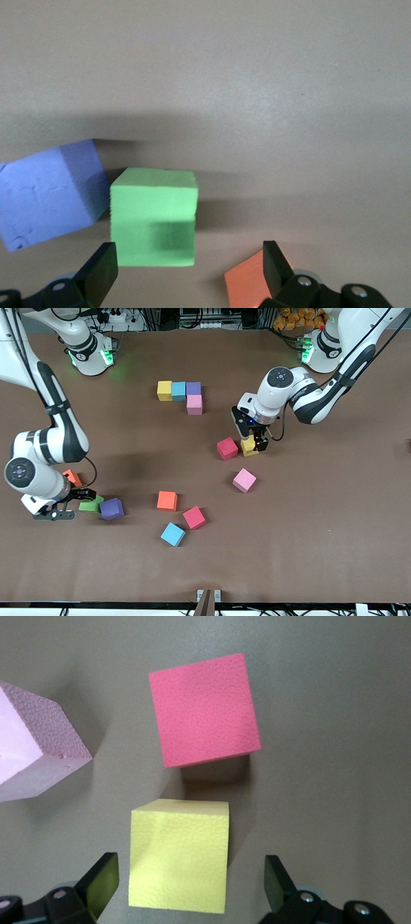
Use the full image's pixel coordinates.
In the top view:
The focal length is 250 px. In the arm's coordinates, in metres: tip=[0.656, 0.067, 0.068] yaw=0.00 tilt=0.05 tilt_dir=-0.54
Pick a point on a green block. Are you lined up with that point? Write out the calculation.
Green block: at (152, 216)
Spot straight below the gripper: (190, 236)
Offset right in the picture ≈ -0.026 m
Offset up in the picture ≈ 0.016 m
Picture right, in the arm's axes = (cos(yaw), sin(yaw)) = (cos(0.00), sin(0.00)) = (1.000, 0.000)
Picture up, in the arm's axes = (-sin(yaw), cos(yaw)) = (0.000, 1.000)
Move = offset right · picture right + offset up · picture up = -0.026 · (1.000, 0.000) + 0.016 · (0.000, 1.000) = (-0.026, 0.016) m
Goal = tip + move = (0.656, 0.067) + (-0.026, 0.016) = (0.630, 0.083) m
Length of the move = √((-0.026)² + 0.016²) = 0.031 m
Lined up (within 0.02 m)? 0.031 ≥ 0.02, so no
